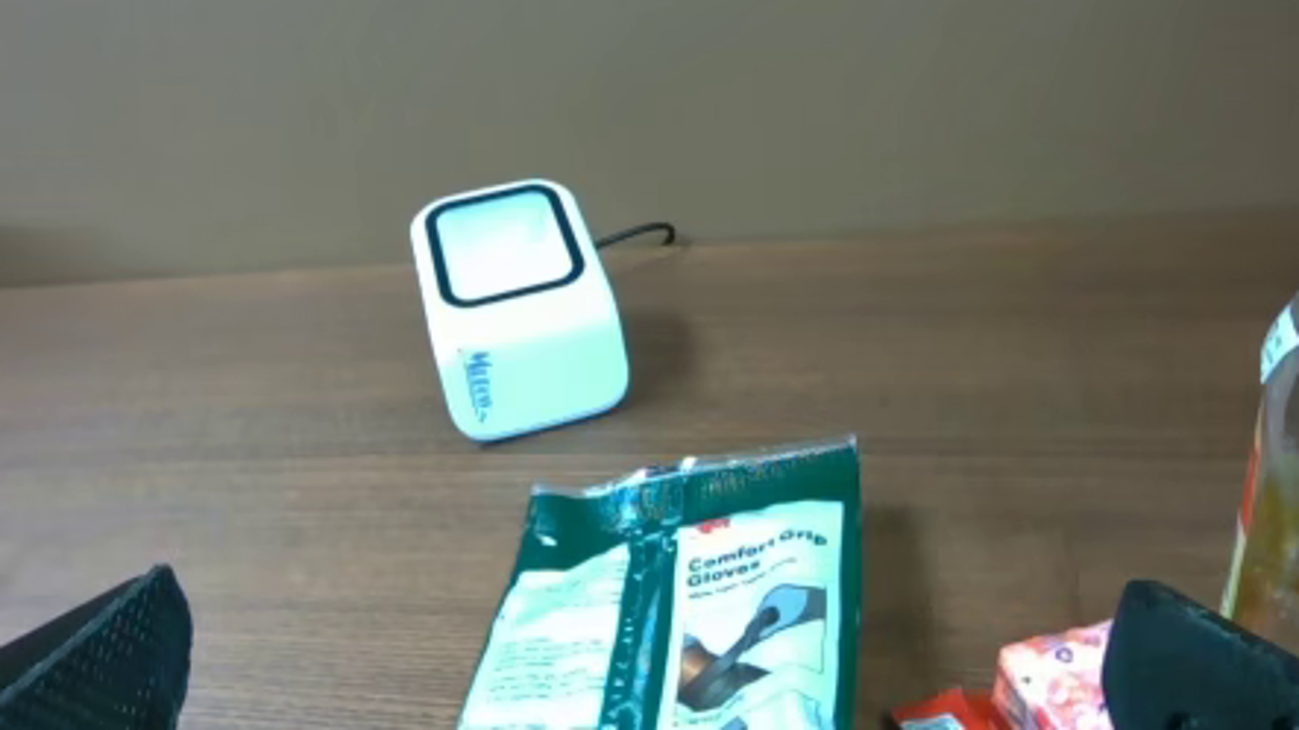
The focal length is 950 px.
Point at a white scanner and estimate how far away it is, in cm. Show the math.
Position in the image: (517, 291)
Edges: (428, 330), (607, 285)
Size in the image = √((607 - 428)² + (330 - 285)²) = 185 px
Physical size ≈ 8.8 cm
Depth = focal length · physical size / size in the image = 950 · 8.8 / 185 = 45.2 cm
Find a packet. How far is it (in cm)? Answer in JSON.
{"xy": [661, 693], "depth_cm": 28.5}
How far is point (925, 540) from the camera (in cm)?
36.2
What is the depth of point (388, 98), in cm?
63.7
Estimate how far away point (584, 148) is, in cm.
63.2
